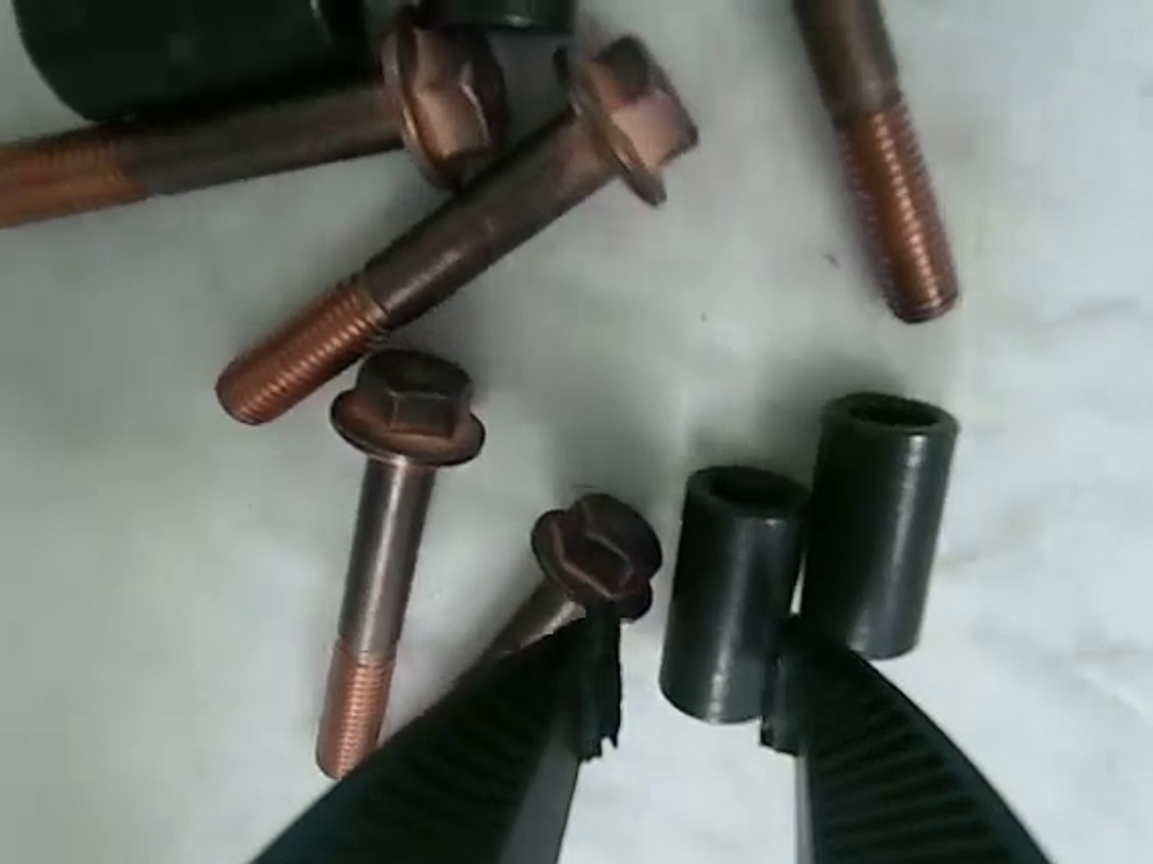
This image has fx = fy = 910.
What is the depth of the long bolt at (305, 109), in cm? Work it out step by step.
Physical size ≈ 5.4 cm
Edge pixels: (80, 130), (503, 91)
Apparent size = sqrt((503 - 80)^2 + (130 - 91)^2) = 425 px
Distance from the camera = focal length * physical size / apparent size = 910 * 5.4 / 425 = 11.6 cm
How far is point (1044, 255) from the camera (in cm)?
12.2
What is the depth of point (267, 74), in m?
0.11
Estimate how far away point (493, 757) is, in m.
0.10
